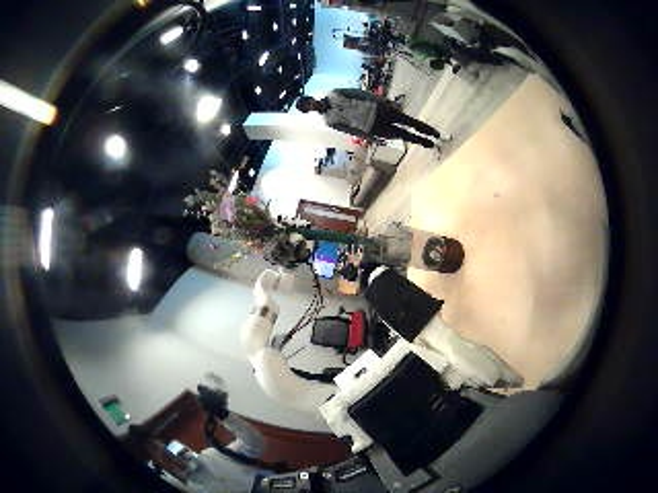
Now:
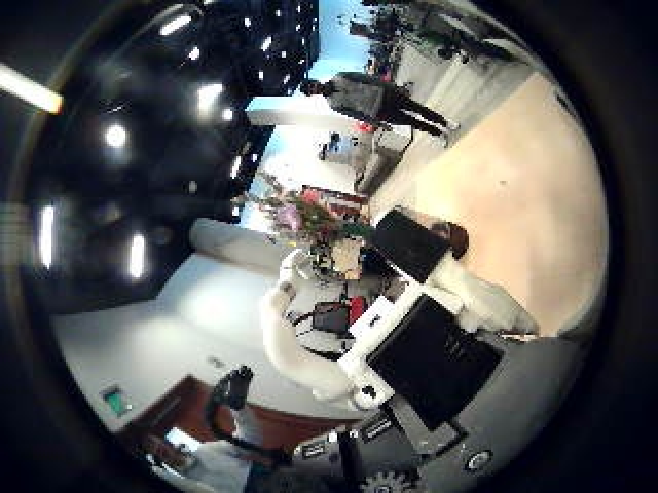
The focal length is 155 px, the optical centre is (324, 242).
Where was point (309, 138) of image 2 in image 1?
[306, 153]
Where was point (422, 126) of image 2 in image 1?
[414, 139]
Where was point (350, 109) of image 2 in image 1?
[345, 126]
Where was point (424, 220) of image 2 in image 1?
[419, 236]
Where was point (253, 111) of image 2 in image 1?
[251, 127]
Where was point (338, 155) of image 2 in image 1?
[334, 169]
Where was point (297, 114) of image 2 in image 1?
[293, 129]
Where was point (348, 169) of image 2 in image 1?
[344, 183]
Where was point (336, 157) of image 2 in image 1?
[332, 171]
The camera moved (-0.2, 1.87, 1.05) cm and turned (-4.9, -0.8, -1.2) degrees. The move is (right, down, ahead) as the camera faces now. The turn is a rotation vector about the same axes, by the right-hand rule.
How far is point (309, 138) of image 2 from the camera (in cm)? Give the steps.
Match in image 1: (306, 153)
Lens distortion: too large to triangulate
Depth ≈ 426.0 cm
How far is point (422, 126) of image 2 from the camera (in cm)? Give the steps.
Match in image 1: (414, 139)
Lens distortion: too large to triangulate
Depth ≈ 118.7 cm
